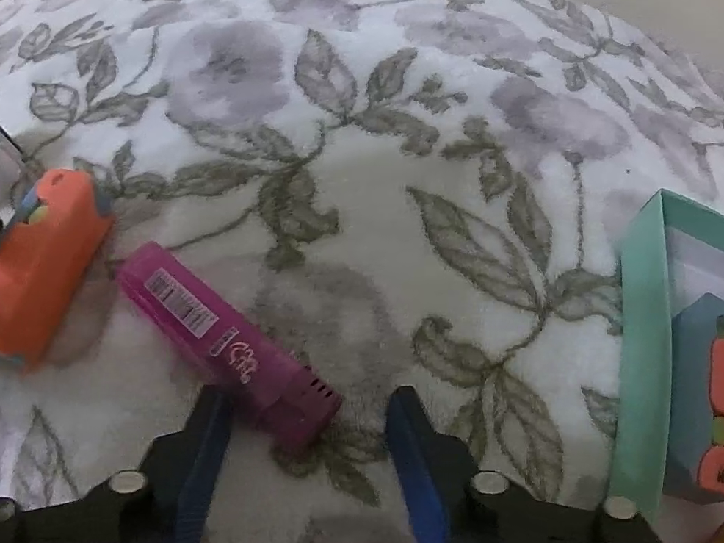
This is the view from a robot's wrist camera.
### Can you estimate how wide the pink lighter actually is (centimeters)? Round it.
2 centimeters

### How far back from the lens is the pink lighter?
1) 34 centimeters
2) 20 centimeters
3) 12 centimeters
3) 12 centimeters

